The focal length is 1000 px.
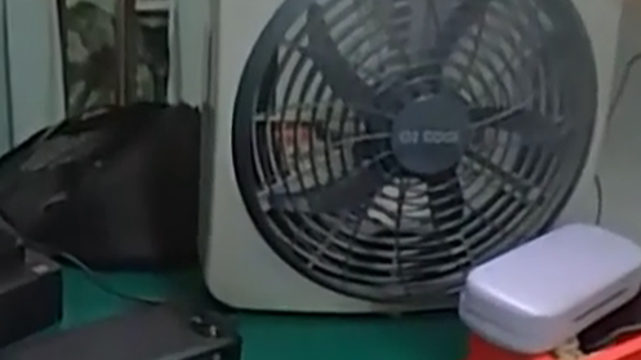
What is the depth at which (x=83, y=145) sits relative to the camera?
35.46 inches

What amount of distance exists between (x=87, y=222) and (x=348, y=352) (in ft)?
0.848

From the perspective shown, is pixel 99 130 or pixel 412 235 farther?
pixel 99 130

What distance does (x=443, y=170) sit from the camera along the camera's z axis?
2.402ft

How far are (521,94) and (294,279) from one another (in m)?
0.218

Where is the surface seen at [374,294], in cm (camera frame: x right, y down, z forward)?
(4.2, 8.9, 77.7)

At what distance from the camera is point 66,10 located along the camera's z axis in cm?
207.7

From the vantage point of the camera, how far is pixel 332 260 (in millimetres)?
769

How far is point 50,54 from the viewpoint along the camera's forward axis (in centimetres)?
201.8

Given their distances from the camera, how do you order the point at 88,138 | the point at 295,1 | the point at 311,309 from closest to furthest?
the point at 295,1, the point at 311,309, the point at 88,138

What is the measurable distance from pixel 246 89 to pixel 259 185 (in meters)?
0.078

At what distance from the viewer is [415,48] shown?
703 millimetres

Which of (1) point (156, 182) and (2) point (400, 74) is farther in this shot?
(1) point (156, 182)

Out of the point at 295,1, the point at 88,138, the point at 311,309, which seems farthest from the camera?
the point at 88,138

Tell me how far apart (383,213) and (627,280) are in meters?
0.180

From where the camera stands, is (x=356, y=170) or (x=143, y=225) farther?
(x=143, y=225)

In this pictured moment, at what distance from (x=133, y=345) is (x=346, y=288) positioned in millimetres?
185

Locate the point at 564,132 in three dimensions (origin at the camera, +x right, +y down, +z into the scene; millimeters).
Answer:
(182, -35, 755)

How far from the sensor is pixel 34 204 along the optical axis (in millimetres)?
848

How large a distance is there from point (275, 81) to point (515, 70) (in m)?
0.176

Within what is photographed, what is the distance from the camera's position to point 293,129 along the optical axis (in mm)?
715

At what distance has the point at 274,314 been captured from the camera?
30.00 inches

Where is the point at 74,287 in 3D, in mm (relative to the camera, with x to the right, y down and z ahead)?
(-192, 83, 767)
